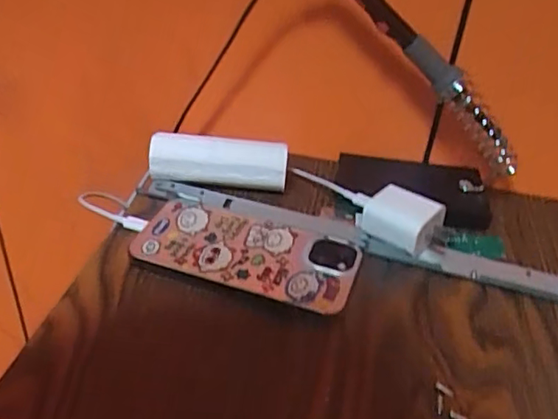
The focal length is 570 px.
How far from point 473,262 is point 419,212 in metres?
0.051

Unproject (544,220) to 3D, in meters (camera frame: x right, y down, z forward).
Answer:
(0.203, 0.009, 0.444)

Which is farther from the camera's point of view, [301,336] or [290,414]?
[301,336]

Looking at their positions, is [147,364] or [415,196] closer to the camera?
[147,364]

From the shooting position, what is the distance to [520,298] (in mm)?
370

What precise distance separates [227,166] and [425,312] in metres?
0.174

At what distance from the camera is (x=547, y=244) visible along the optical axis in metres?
0.430

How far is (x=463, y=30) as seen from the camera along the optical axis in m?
0.402

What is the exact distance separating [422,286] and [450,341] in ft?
0.152

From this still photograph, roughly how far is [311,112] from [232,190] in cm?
12.2

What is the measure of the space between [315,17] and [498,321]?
235 mm

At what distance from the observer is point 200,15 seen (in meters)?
0.435

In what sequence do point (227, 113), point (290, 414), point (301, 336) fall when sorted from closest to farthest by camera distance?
1. point (290, 414)
2. point (301, 336)
3. point (227, 113)

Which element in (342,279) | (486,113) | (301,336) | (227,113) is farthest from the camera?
(227,113)

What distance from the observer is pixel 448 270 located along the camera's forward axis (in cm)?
38.2

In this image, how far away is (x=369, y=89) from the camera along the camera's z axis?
481 millimetres

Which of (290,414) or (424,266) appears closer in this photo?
(290,414)

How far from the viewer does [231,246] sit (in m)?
0.378

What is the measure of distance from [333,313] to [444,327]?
0.068 meters

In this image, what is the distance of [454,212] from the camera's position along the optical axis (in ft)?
1.298

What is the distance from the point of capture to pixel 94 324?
13.16 inches

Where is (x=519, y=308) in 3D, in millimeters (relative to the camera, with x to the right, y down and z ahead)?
(150, 62, 362)

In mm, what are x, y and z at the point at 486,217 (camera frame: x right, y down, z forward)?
(151, 6, 420)
